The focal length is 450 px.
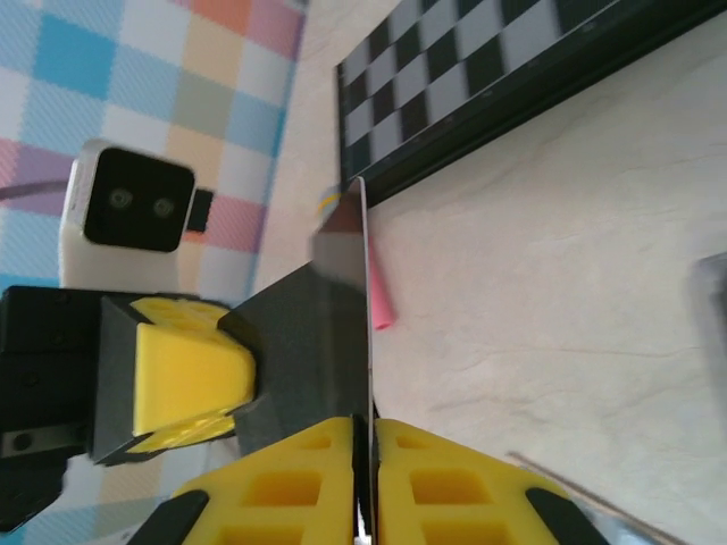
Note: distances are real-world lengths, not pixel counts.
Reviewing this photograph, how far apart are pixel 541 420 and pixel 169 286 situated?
264 millimetres

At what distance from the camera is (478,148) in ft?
1.297

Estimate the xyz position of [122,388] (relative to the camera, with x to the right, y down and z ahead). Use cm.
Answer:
(-7.7, 3.7, 14.5)

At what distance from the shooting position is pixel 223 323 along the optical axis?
15.8cm

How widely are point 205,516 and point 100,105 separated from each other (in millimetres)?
724

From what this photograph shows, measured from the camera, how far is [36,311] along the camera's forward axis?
0.533ft

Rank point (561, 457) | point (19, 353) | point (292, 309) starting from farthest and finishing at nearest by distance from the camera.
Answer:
point (561, 457), point (19, 353), point (292, 309)

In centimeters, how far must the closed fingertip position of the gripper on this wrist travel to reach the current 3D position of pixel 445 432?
31.5

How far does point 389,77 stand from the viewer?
452mm

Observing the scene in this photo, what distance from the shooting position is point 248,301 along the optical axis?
5.80 inches

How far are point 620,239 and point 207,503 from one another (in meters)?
0.306

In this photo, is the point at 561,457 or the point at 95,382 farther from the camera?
the point at 561,457

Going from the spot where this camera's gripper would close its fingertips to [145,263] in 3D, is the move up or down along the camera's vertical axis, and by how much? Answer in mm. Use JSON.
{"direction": "up", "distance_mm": 40}

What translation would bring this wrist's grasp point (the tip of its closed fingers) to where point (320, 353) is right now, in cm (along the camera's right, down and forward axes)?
(-1.1, -1.4, 2.7)

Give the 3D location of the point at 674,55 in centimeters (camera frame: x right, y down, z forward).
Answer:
(20.1, -13.9, 28.1)

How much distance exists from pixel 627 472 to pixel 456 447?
0.261 metres

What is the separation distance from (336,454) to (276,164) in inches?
30.36

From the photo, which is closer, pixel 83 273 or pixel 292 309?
pixel 292 309

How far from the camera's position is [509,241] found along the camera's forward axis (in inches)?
14.12

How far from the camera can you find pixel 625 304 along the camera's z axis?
284 millimetres

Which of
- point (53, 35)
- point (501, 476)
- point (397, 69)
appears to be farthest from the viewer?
point (53, 35)

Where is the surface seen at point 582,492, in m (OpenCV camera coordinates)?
(0.146, 0.142, 0.288)

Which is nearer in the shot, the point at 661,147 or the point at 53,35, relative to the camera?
the point at 661,147

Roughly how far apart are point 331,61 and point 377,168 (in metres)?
0.286

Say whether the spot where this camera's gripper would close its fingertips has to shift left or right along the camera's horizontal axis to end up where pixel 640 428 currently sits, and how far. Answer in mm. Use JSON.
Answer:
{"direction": "right", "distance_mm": 169}

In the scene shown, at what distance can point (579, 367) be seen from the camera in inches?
11.85

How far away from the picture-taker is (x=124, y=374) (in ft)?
0.476
